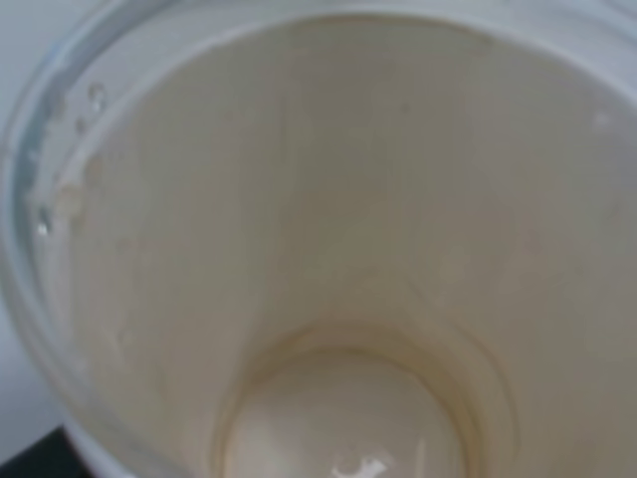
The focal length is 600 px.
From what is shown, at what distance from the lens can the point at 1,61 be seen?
0.529 feet
